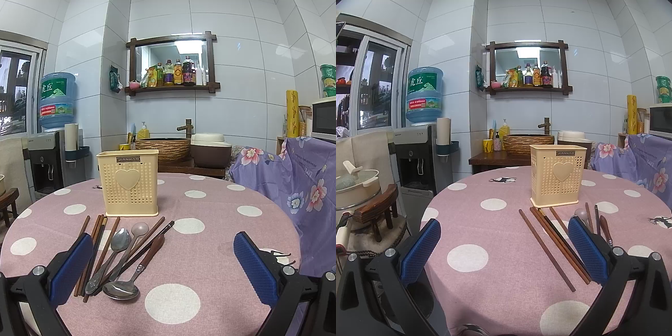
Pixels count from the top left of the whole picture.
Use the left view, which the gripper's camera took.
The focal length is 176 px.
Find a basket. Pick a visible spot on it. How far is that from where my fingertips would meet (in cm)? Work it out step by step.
Where the fingertips would meet: at (164, 231), depth: about 12.9 cm
Basket: at (128, 185), depth: about 39.7 cm
Forward = object depth - fingertip depth = 39.7 - 12.9 = 26.8 cm
Right of the fingertips: about -8.0 cm
Down from the fingertips: about -3.3 cm
Total distance = sqrt(forward^2 + right^2 + down^2) = sqrt(26.8^2 + (-8.0)^2 + (-3.3)^2) = 28.2 cm
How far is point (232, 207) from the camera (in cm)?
45.7
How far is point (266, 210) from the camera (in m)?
0.425
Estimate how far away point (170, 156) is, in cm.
103.3
